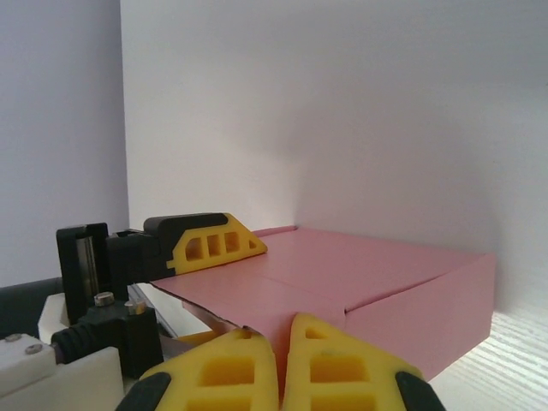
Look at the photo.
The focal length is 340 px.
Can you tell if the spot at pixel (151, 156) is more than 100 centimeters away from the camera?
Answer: No
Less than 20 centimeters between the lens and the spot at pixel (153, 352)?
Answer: Yes
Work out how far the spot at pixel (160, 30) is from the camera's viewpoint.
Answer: Approximately 43.7 centimeters
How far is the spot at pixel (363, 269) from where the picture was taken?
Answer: Approximately 14.6 centimeters
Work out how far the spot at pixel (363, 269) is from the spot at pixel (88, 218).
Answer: Approximately 67.2 centimeters
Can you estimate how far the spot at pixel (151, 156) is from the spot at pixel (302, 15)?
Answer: Approximately 35.7 centimeters
